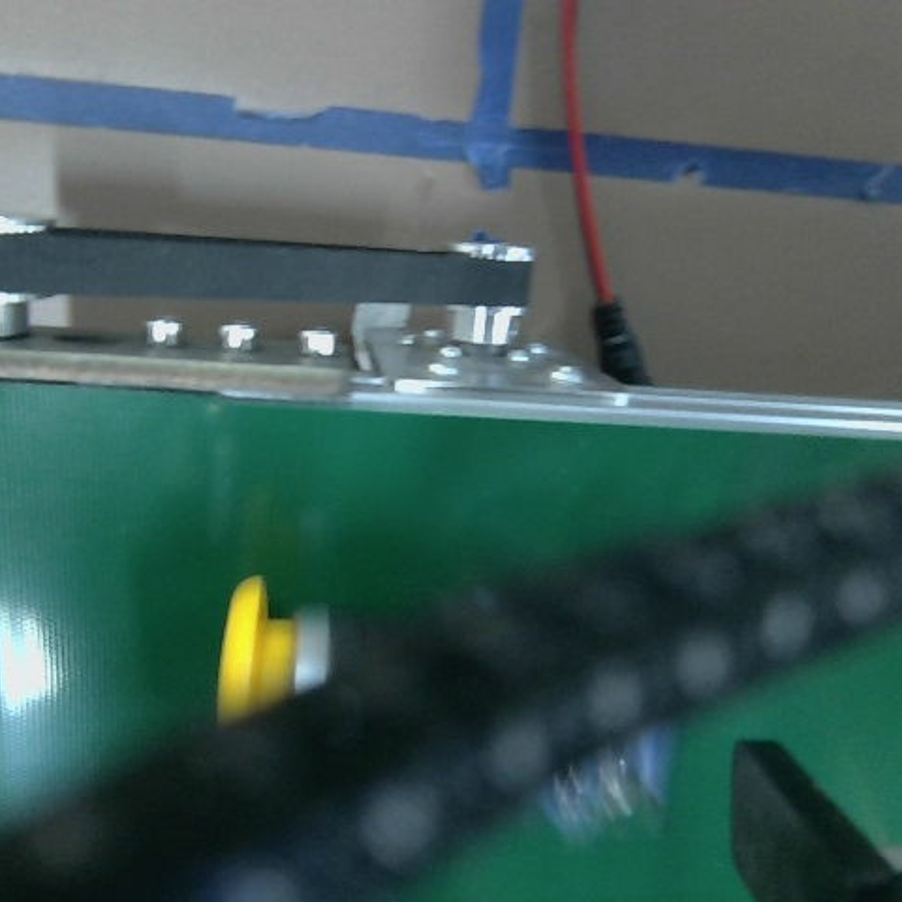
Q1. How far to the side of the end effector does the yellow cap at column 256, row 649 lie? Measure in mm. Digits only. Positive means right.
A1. -37

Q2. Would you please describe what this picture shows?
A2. A blurry dark bar with pale dots crosses in front of a shiny green surface with a yellow and white object on it, while a metal rail, a black belt, a cable and strips of blue tape are seen behind.

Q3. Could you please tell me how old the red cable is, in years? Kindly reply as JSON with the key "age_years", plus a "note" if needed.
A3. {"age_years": null, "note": "The cable's age can't be told from the photo."}

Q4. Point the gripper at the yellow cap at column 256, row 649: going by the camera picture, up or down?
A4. up

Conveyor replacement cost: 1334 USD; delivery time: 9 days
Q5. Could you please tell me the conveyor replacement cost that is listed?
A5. 1334 USD

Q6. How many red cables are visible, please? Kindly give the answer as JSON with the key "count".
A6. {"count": 1}

